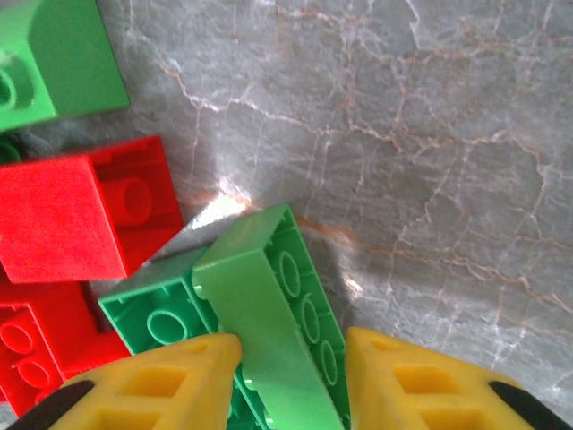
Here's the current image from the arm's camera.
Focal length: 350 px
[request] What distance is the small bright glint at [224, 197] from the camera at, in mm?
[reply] 110 mm
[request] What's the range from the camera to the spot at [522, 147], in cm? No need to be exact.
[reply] 9 cm
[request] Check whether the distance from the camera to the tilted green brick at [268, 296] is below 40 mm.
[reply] No
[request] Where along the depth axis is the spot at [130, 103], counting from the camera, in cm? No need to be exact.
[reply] 10 cm
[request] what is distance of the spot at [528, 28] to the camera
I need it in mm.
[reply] 80 mm
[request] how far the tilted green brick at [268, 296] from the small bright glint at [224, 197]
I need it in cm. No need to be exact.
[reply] 4 cm
